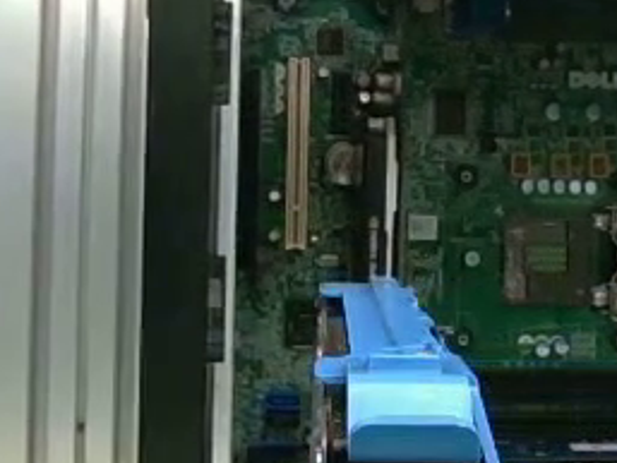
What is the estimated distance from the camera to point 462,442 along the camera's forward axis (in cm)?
12.9

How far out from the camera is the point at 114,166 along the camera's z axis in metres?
0.452

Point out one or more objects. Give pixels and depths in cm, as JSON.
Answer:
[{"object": "shared motherboard", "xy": [534, 231], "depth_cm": 43.7}]

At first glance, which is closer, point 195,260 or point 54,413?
point 195,260

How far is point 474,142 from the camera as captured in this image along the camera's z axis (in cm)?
43.6

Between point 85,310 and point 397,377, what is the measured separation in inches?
13.35

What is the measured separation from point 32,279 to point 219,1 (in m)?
0.223

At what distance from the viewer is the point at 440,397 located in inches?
5.20

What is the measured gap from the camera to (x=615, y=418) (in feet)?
1.434

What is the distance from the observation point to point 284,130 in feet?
1.411

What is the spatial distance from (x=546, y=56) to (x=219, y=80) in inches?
8.16

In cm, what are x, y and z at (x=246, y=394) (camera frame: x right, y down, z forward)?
(-2.8, 7.2, 43.7)

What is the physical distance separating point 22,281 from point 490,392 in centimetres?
22.2

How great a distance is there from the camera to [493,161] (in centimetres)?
43.7

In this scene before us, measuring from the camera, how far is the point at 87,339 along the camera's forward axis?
1.497 feet

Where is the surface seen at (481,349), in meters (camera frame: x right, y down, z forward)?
(0.079, 0.053, 0.441)

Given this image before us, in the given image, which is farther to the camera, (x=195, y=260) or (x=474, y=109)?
(x=474, y=109)
